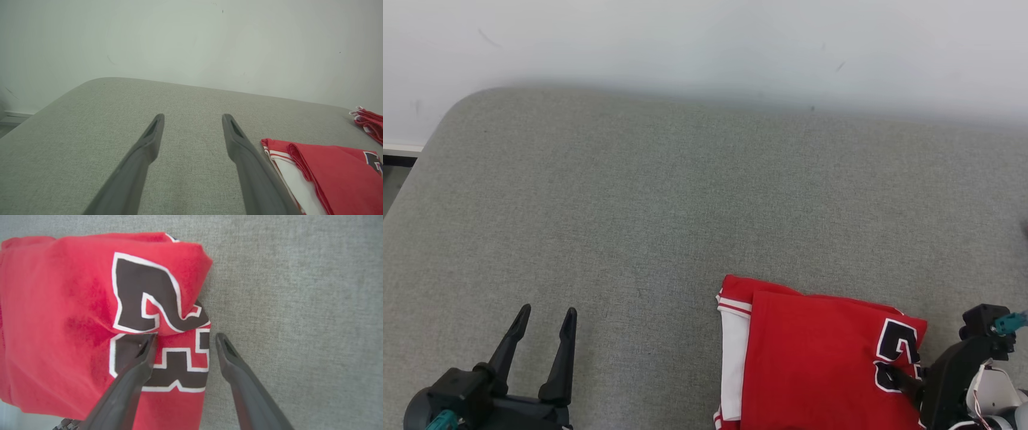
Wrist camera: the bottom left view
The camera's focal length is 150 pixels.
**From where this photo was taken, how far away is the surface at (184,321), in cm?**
8.5

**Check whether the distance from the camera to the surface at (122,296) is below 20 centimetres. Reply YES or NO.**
YES.

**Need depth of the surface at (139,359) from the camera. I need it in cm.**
7.8

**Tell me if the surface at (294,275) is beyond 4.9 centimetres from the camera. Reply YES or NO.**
YES.

